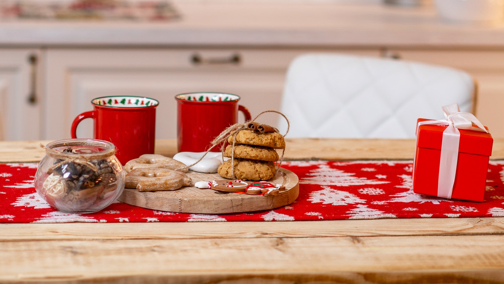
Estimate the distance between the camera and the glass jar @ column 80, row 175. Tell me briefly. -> Looks like 38.5 inches.
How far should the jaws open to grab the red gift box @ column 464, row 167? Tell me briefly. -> About 3.7 inches, judging by the image.
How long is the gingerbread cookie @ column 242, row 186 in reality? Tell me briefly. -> I make the gingerbread cookie @ column 242, row 186 about 4.6 inches.
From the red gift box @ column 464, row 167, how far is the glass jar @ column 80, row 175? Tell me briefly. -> Around 19.8 inches, point to point.
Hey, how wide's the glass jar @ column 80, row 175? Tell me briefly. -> Something like 4.3 inches.
